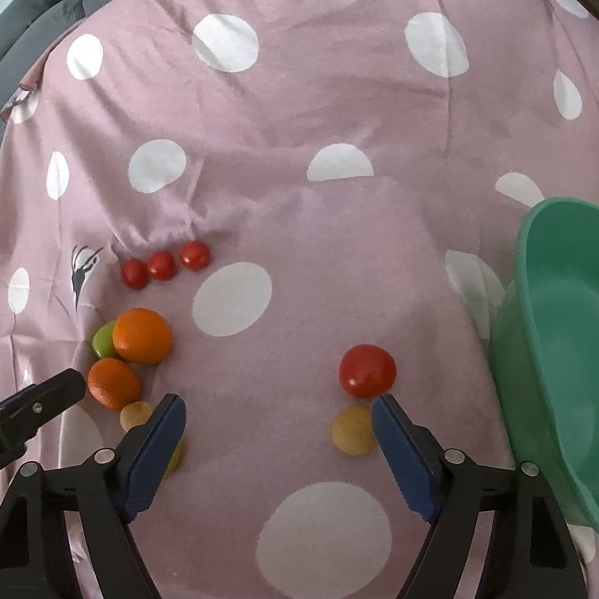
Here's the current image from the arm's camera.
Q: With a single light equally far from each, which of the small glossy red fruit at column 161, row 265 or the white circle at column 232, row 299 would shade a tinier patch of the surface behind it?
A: The small glossy red fruit
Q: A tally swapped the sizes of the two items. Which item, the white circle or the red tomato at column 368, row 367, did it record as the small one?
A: The white circle
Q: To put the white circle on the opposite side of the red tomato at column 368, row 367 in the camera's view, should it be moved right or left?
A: Right
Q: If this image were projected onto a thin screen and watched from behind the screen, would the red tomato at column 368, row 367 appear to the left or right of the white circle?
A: Left
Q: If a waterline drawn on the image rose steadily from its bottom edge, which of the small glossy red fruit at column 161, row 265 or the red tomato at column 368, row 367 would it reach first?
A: The red tomato
